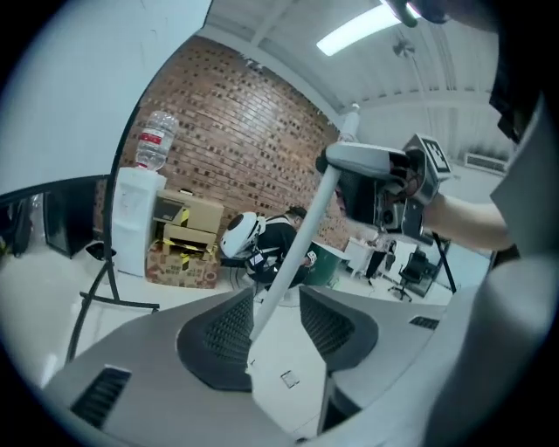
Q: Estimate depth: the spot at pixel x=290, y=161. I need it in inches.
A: 61.4 in.
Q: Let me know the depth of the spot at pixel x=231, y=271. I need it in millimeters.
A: 1471 mm.
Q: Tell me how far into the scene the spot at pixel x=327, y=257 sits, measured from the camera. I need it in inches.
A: 57.5 in.
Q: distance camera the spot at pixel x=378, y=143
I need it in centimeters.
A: 212.3 cm.
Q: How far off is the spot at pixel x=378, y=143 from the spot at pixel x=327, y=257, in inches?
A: 104.3 in.
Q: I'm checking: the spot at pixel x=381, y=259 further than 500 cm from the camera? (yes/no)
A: No.
